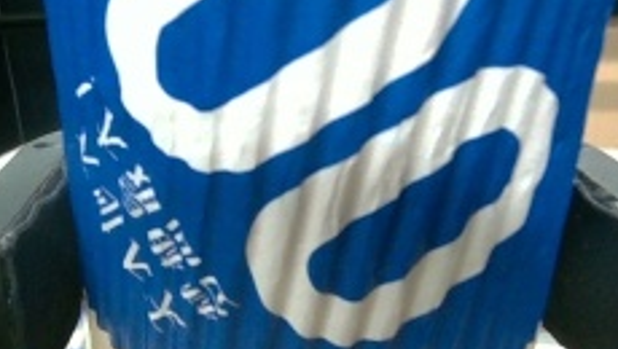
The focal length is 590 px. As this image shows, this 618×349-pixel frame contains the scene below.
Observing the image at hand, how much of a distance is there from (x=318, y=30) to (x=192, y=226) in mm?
22

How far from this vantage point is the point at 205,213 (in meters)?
0.055

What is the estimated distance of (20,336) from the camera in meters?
0.067

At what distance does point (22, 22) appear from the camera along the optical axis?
1.165 m

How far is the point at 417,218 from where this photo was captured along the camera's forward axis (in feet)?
0.190

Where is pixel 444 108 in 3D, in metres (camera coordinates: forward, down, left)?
(0.053, -0.006, -0.012)

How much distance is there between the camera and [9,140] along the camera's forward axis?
131.6cm

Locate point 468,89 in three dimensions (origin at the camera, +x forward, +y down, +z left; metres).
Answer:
(0.053, -0.008, -0.014)

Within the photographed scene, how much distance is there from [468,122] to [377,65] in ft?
0.036

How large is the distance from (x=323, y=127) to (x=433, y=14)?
13 millimetres

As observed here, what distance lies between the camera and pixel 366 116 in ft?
0.168

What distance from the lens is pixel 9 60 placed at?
1221 millimetres

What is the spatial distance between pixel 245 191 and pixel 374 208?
0.040 ft

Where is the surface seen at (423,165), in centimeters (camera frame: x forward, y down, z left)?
(5.5, -0.1, -1.0)

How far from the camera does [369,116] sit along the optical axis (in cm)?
5.1

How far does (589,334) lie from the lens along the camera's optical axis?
83mm
